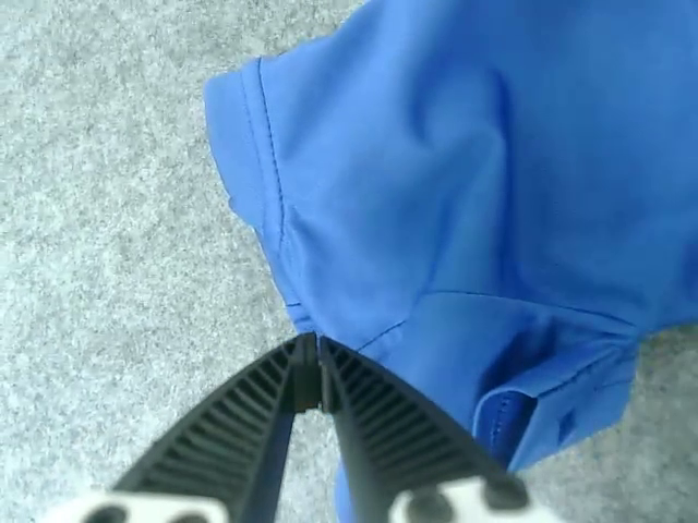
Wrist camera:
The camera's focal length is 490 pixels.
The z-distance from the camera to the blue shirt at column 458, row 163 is 17.0 centimetres.
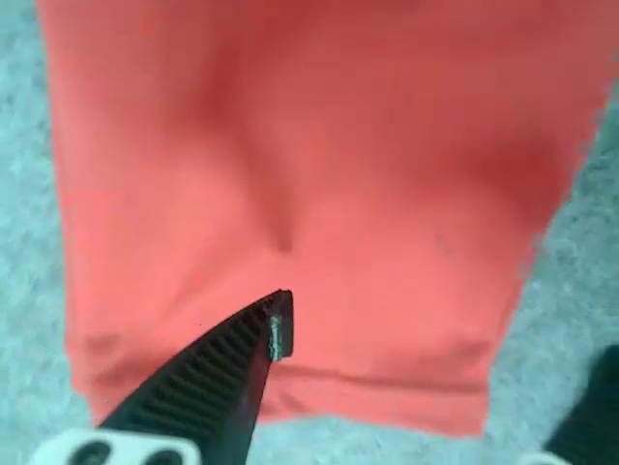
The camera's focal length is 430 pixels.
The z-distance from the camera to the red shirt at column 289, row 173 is 14.7 centimetres.
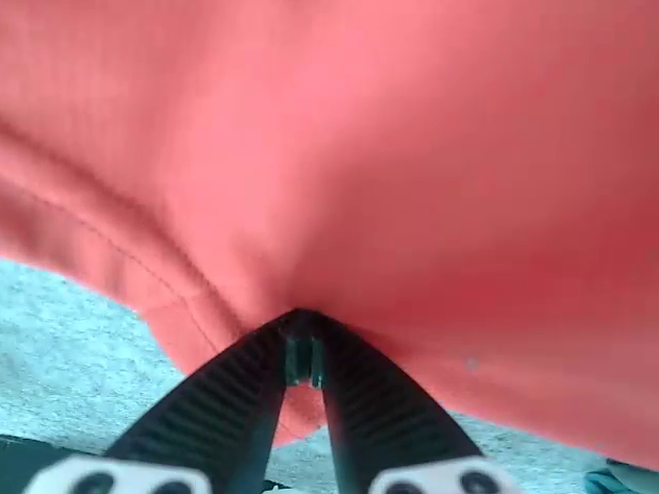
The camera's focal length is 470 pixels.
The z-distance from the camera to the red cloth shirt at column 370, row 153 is 9.4 centimetres.
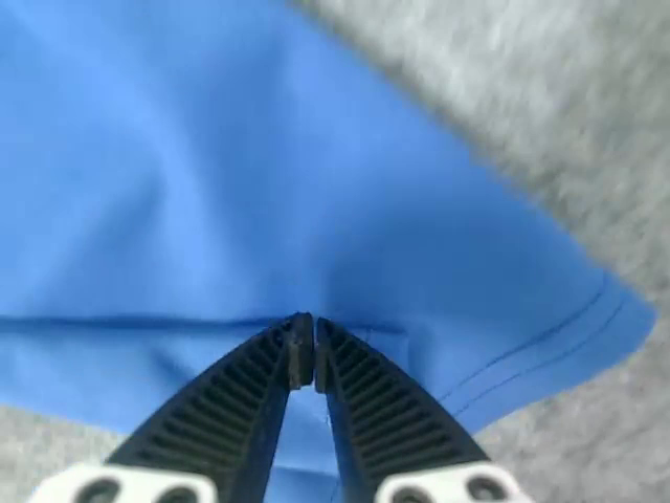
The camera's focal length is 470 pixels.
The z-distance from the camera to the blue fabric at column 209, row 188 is 11.8 centimetres.
